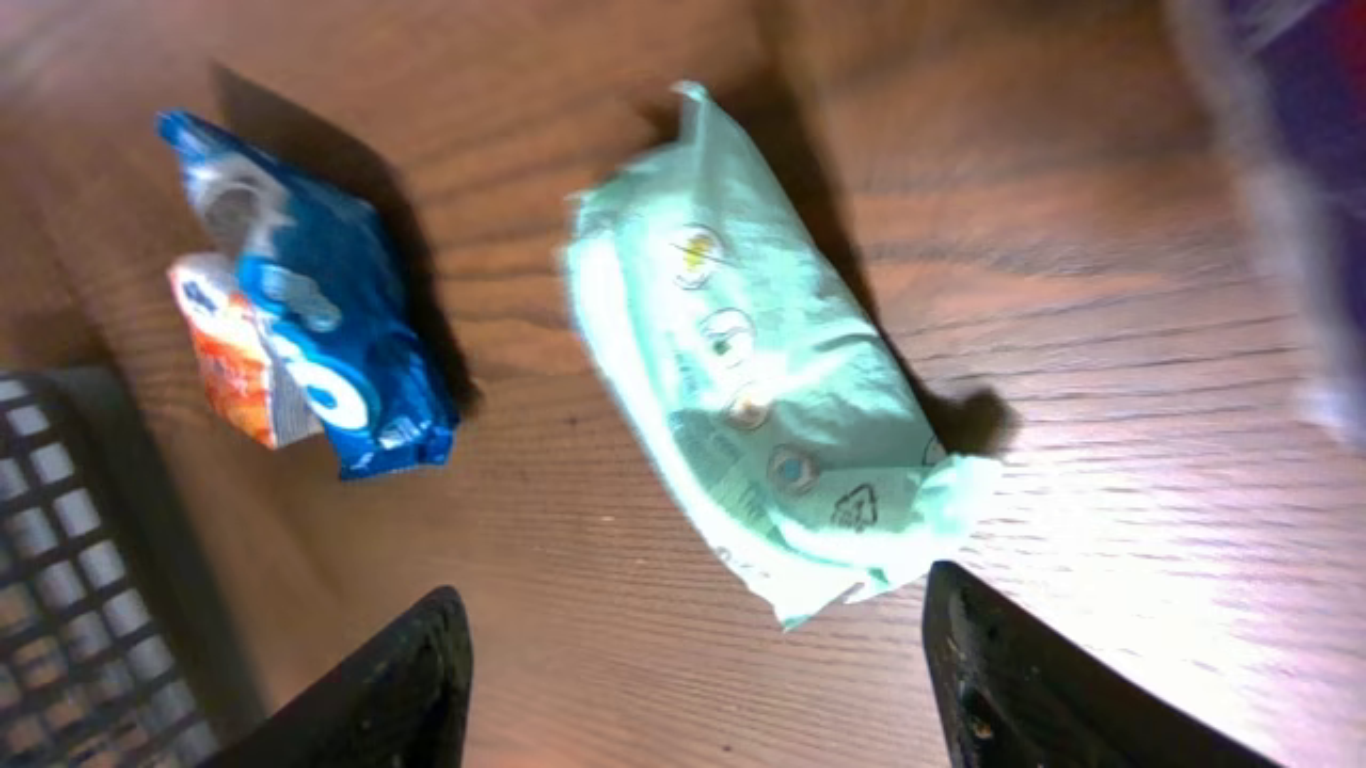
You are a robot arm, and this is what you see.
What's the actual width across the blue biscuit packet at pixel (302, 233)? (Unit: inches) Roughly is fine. I'd say 2 inches.
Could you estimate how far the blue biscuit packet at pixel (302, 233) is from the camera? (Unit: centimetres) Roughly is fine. It's about 22 centimetres away.
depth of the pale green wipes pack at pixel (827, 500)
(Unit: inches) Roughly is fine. About 6 inches from the camera.
